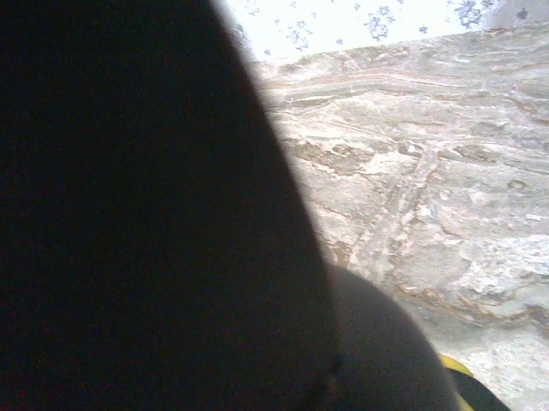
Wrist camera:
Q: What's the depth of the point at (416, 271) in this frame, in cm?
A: 29.1 cm or so.
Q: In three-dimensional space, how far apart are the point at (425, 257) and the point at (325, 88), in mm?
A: They're about 280 mm apart.
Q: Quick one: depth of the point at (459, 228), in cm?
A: Roughly 30.3 cm from the viewpoint.
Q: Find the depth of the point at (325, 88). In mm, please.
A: Close to 469 mm.
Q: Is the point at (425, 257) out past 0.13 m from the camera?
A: yes
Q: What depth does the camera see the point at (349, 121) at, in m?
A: About 0.419 m from the camera.
